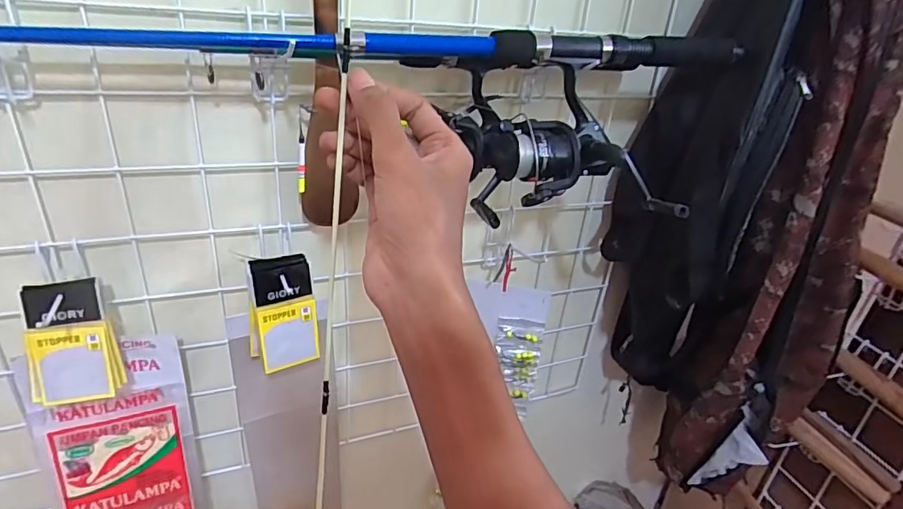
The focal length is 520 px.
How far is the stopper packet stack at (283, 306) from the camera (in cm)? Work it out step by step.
Endpoints: (274, 257), (286, 369)
True span ≈ 10.0 cm
Span in pixels = √((286 − 274)² + (369 − 257)²) = 113 px
Depth = focal length × true span ÷ span in pixels = 520 × 10.0 ÷ 113 = 46.0 cm
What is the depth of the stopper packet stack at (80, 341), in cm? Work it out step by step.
Endpoints: (66, 281), (81, 402)
True span ≈ 9.8 cm
Span in pixels = √((81 − 66)² + (402 − 281)²) = 122 px
Depth = focal length × true span ÷ span in pixels = 520 × 9.8 ÷ 122 = 41.8 cm
